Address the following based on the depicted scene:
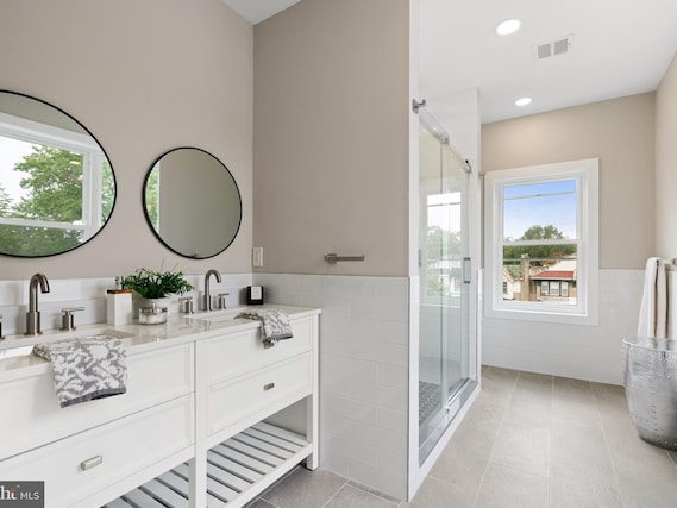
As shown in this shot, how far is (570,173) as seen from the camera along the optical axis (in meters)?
3.52

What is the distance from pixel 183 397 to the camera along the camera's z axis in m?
1.29

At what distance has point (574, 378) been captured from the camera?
3436 millimetres

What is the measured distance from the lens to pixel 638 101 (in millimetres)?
3227

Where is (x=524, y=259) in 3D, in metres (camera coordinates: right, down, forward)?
(2.07, 0.07, 3.83)

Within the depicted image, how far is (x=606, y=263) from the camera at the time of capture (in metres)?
3.34

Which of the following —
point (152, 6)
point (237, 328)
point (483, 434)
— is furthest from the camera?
point (483, 434)

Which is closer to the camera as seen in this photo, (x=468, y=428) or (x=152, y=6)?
(x=152, y=6)

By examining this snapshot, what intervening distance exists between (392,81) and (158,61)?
120cm

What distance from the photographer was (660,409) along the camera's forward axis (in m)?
2.15

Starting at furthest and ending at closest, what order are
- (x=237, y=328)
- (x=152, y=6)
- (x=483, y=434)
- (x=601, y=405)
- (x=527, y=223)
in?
(x=527, y=223) → (x=601, y=405) → (x=483, y=434) → (x=152, y=6) → (x=237, y=328)

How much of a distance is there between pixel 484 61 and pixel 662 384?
2.59 meters

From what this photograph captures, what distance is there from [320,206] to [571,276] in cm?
304

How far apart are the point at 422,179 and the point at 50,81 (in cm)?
182

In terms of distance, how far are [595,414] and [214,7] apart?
153 inches

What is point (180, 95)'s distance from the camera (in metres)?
1.87

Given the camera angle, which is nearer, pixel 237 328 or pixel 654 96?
pixel 237 328

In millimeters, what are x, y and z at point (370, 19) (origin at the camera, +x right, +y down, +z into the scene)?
(173, -1260, 1852)

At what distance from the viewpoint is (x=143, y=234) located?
1720 millimetres

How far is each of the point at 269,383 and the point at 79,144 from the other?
1.34 metres

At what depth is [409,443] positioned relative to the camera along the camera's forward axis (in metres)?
1.70

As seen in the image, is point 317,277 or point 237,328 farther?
point 317,277

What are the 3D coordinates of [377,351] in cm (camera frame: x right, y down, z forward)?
(20, 51, 179)
